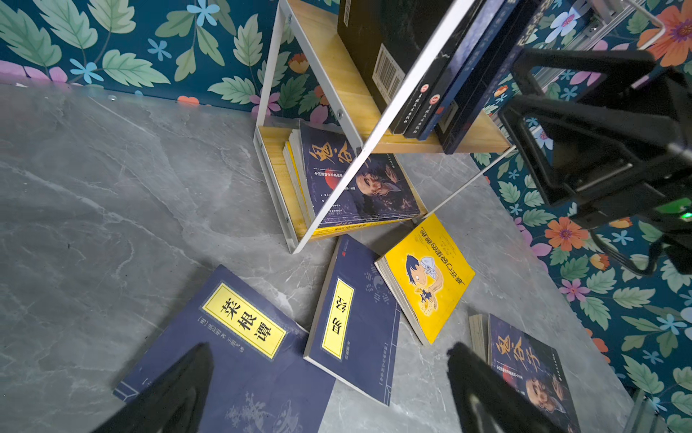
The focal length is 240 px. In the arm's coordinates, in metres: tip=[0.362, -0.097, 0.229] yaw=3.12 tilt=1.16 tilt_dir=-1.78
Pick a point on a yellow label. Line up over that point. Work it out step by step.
Yellow label: pixel (231, 310)
Where the gripper would land: (246, 396)
Offset right in the picture ≈ -0.032 m
Offset up in the picture ≈ 0.072 m
Picture right, in the arm's axes = (cos(yaw), sin(yaw)) = (cos(3.12), sin(3.12)) = (-1.000, 0.022)
Picture up, in the arm's axes = (-sin(yaw), cos(yaw)) = (-0.022, -1.000)
Move = offset right × picture right + offset up × picture up = -0.032 × (-1.000, 0.022) + 0.072 × (-0.022, -1.000) = (0.030, -0.073) m
Target = tip + move = (0.362, -0.097) + (0.030, -0.073) = (0.392, -0.170) m
Distance to move = √(0.030² + (-0.073)²) = 0.079 m
Already lined up (within 0.02 m)? 0.079 ≥ 0.02, so no
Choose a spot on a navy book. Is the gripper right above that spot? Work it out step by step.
Navy book: pixel (354, 331)
Where the gripper would land: (246, 396)
Offset right in the picture ≈ 0.124 m
Offset up in the picture ≈ 0.069 m
Picture right, in the arm's axes = (cos(yaw), sin(yaw)) = (cos(3.12), sin(3.12)) = (-1.000, 0.022)
Picture up, in the arm's axes = (-sin(yaw), cos(yaw)) = (-0.022, -1.000)
Move = offset right × picture right + offset up × picture up = 0.124 × (-1.000, 0.022) + 0.069 × (-0.022, -1.000) = (-0.126, -0.066) m
Target = tip + move = (0.362, -0.097) + (-0.126, -0.066) = (0.236, -0.163) m
Distance to move = √((-0.126)² + (-0.066)²) = 0.142 m
Lined up (within 0.02 m)? 0.142 ≥ 0.02, so no
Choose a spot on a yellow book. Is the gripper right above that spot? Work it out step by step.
Yellow book: pixel (424, 268)
Where the gripper would land: (246, 396)
Offset right in the picture ≈ 0.263 m
Offset up in the picture ≈ 0.178 m
Picture right, in the arm's axes = (cos(yaw), sin(yaw)) = (cos(3.12), sin(3.12)) = (-1.000, 0.022)
Picture up, in the arm's axes = (-sin(yaw), cos(yaw)) = (-0.022, -1.000)
Move = offset right × picture right + offset up × picture up = 0.263 × (-1.000, 0.022) + 0.178 × (-0.022, -1.000) = (-0.267, -0.172) m
Target = tip + move = (0.362, -0.097) + (-0.267, -0.172) = (0.095, -0.269) m
Distance to move = √((-0.267)² + (-0.172)²) = 0.318 m
Lined up (within 0.02 m)? 0.318 ≥ 0.02, so no
